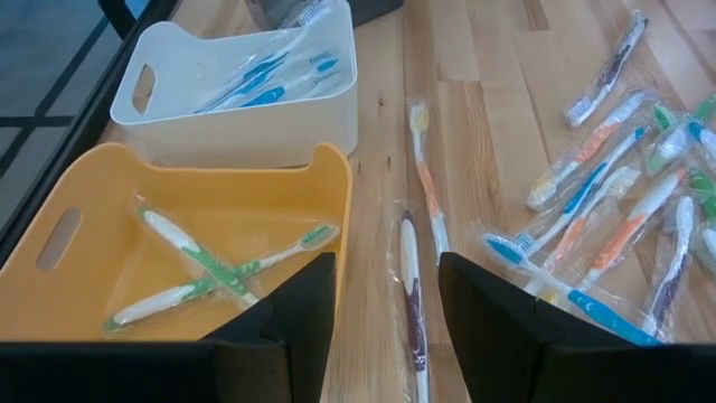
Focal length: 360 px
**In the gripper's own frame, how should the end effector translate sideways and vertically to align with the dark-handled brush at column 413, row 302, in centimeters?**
2.6 cm right; 9.5 cm down

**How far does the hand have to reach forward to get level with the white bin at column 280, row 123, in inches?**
7.2 in

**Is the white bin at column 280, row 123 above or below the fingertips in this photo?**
above

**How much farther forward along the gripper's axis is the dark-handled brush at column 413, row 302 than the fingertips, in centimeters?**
11.8 cm

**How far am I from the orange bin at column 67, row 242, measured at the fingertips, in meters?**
0.252 m

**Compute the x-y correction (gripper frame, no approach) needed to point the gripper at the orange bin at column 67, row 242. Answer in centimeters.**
21.2 cm left; 5.3 cm down

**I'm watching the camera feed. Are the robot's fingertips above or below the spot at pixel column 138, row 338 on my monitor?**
above

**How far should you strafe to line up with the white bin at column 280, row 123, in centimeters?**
7.2 cm left

